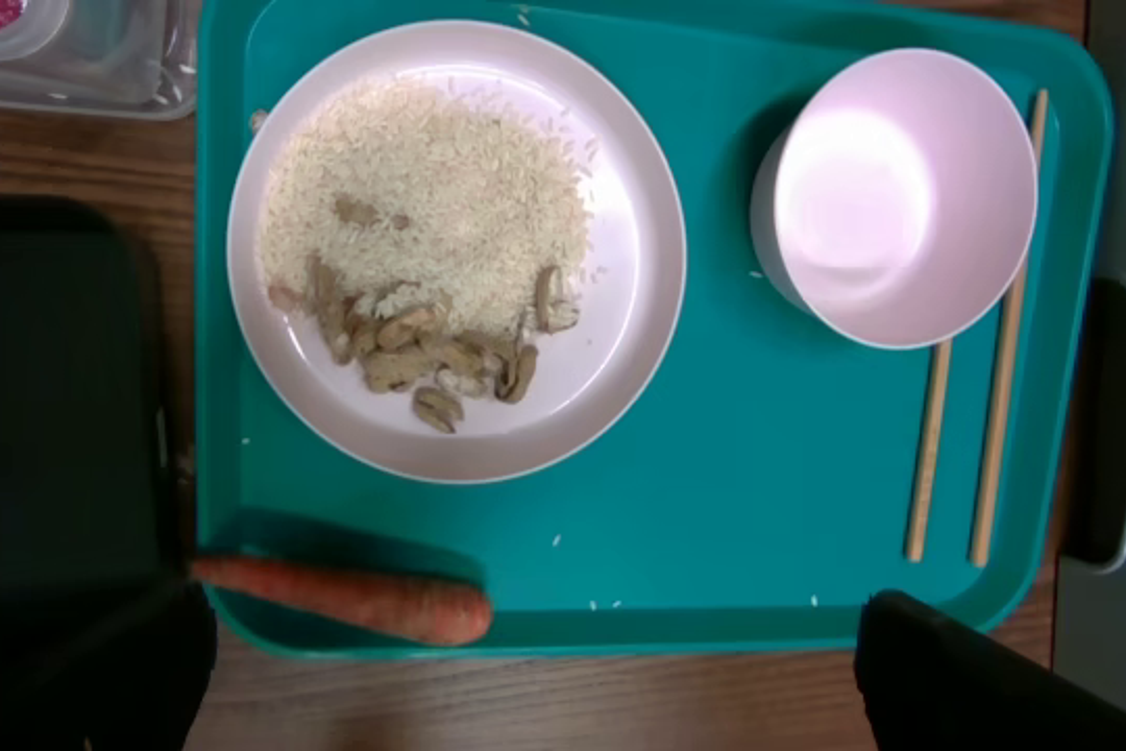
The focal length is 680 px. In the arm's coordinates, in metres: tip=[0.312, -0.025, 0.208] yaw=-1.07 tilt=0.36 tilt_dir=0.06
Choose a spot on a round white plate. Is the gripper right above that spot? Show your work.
Round white plate: at (468, 55)
Where the gripper would land: (461, 396)
Gap right in the image ~ 0.003 m
Gap up in the image ~ 0.140 m
Image right, in the arm's axes = (cos(yaw), sin(yaw)) = (cos(-1.07), sin(-1.07)) = (0.480, -0.877)
Image up, in the arm's axes = (-sin(yaw), cos(yaw)) = (0.877, 0.480)
Move = gap right * image right + gap up * image up = 0.003 * (0.480, -0.877) + 0.140 * (0.877, 0.480) = (0.124, 0.065) m
Target = tip + move = (0.312, -0.025) + (0.124, 0.065) = (0.436, 0.040) m
Distance to move = sqrt(0.124**2 + 0.065**2) = 0.140 m
Lined up (within 0.02 m)? 0.140 >= 0.02, so no
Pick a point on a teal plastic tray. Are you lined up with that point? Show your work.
Teal plastic tray: at (724, 514)
Where the gripper would land: (461, 396)
Gap right in the image ~ 0.128 m
Gap up in the image ~ -0.061 m
Image right, in the arm's axes = (cos(yaw), sin(yaw)) = (cos(-1.07), sin(-1.07)) = (0.480, -0.877)
Image up, in the arm's axes = (-sin(yaw), cos(yaw)) = (0.877, 0.480)
Move = gap right * image right + gap up * image up = 0.128 * (0.480, -0.877) + (-0.061) * (0.877, 0.480) = (0.008, -0.142) m
Target = tip + move = (0.312, -0.025) + (0.008, -0.142) = (0.320, -0.167) m
Distance to move = sqrt(0.008**2 + (-0.142)**2) = 0.142 m
Lined up (within 0.02 m)? 0.142 >= 0.02, so no
